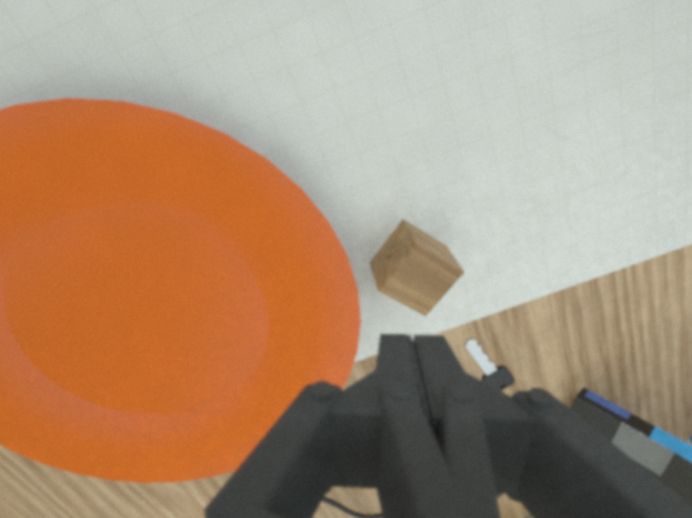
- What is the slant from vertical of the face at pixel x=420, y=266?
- 90 degrees
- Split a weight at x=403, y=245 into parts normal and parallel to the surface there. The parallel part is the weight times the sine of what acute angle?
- 89 degrees
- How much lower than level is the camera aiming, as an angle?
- 61 degrees
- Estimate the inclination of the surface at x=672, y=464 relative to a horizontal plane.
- 52 degrees
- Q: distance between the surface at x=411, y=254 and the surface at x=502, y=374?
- 13.2 cm
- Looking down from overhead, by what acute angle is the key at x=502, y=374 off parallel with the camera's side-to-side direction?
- 55 degrees
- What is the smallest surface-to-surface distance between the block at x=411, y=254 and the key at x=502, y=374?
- 5.5 cm
